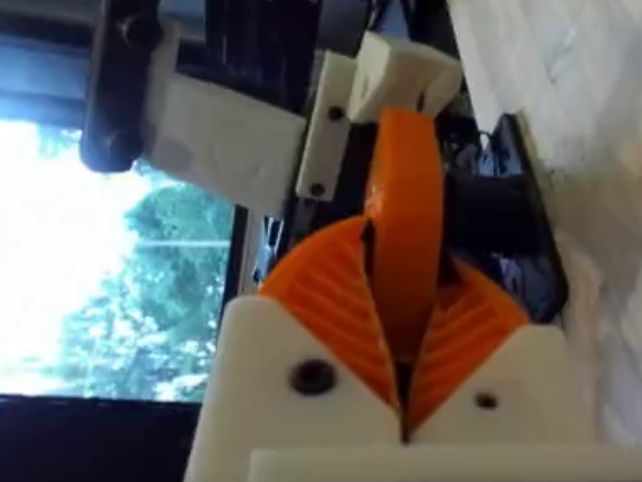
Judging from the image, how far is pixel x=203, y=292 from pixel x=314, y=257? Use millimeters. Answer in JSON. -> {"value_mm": 2787}
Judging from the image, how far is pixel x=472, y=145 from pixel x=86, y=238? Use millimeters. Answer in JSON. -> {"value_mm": 2617}
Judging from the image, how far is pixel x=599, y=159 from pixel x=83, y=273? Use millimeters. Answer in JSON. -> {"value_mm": 2767}
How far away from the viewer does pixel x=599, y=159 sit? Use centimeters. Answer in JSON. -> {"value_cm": 38.3}
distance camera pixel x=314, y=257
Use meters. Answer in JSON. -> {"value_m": 0.183}
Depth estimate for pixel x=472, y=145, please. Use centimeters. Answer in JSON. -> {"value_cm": 59.2}
